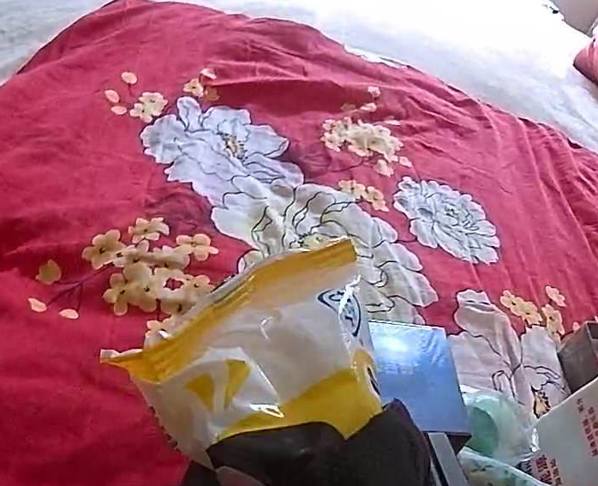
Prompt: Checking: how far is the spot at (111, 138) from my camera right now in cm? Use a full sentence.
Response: The spot at (111, 138) lies at roughly 41.9 centimeters from the camera.

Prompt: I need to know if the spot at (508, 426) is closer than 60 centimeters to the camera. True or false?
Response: True.

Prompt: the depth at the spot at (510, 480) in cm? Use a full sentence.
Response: Along the camera's viewing axis, the spot at (510, 480) is 24.2 centimeters out.

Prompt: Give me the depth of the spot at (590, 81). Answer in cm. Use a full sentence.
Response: In camera coordinates, the spot at (590, 81) has a depth of 109.7 centimeters.

